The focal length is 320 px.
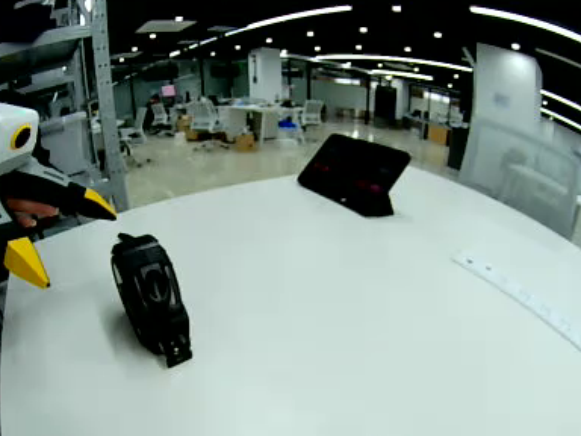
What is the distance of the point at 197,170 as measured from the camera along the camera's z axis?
11.307 feet

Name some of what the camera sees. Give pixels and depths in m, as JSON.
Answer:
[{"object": "tape measure", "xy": [153, 292], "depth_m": 0.227}]

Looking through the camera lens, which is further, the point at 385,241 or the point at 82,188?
the point at 385,241

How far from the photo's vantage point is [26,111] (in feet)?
0.69

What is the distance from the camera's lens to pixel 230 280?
34.3 cm

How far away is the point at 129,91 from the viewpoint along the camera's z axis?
5.00 m

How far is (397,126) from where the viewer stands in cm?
600.0

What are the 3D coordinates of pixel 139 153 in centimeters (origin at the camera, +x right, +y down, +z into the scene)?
(-212.9, -102.8, 427.5)

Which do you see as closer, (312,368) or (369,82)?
(312,368)

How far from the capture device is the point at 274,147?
4518 mm

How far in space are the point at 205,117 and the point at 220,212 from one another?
466.4 cm

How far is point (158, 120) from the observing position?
5.01 m

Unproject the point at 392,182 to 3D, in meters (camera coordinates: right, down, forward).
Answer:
(0.183, -0.069, 0.554)

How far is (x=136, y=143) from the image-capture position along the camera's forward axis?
182.12 inches

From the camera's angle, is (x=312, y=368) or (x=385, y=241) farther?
(x=385, y=241)

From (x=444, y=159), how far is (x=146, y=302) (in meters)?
5.38

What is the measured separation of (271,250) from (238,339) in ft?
0.55

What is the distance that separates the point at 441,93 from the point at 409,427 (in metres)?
6.58
